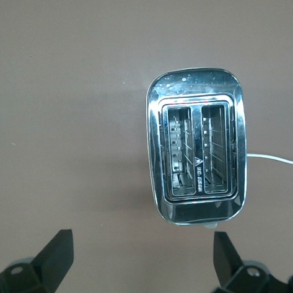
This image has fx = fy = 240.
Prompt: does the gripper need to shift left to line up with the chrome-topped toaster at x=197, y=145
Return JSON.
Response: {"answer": false}

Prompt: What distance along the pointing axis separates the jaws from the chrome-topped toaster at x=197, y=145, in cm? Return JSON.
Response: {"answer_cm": 21.7}

